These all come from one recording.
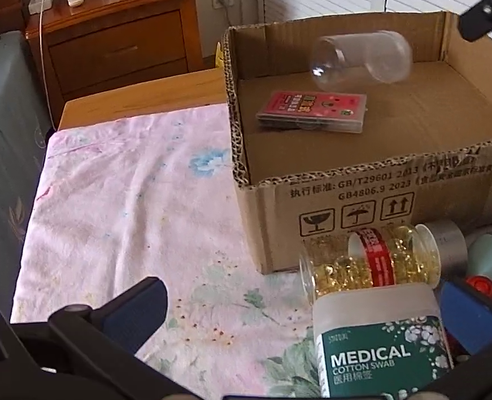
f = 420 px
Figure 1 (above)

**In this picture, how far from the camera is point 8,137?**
711 mm

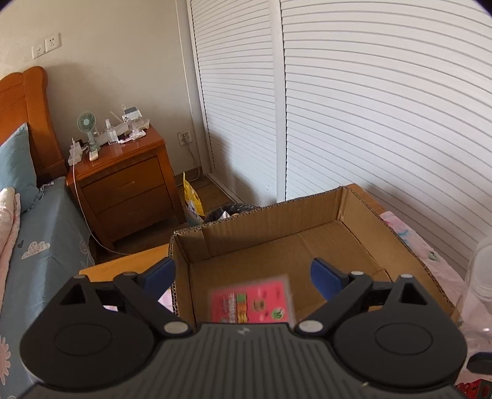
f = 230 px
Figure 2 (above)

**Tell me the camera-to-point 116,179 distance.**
876 mm

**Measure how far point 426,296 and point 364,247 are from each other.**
246 mm

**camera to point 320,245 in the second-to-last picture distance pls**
246 mm

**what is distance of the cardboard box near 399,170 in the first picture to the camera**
214 mm

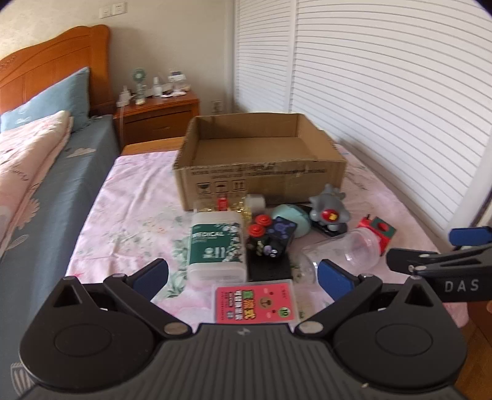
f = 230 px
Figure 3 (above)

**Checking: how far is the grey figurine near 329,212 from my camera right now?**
270 mm

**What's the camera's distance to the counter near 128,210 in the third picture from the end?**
323 mm

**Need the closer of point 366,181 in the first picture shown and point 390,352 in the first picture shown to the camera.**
point 390,352 in the first picture shown

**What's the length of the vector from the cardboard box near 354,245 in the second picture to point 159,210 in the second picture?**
978 mm

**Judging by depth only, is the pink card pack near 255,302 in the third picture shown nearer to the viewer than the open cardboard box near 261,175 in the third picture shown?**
yep

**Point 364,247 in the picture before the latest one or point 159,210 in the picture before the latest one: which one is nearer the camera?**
point 364,247 in the picture before the latest one

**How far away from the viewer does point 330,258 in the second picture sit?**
286 mm

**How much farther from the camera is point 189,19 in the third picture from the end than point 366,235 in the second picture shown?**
807 mm

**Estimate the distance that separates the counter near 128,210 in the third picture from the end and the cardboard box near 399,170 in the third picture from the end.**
207 mm

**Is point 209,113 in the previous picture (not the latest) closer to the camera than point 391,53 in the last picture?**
nope

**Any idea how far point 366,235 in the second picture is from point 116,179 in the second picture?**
943 mm

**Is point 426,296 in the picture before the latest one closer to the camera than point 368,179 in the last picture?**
yep

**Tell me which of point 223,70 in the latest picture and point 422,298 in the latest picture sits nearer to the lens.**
point 422,298 in the latest picture

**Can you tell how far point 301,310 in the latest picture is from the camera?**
224 mm

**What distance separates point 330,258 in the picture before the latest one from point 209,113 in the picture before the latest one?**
1157 mm

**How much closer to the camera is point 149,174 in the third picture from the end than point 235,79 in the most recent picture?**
1095 mm

